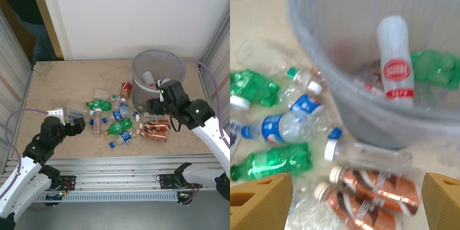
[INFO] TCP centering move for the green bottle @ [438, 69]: 12.6 cm to the right / 0.2 cm up
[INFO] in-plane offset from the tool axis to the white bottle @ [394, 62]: 6.0 cm to the right / 0.8 cm up
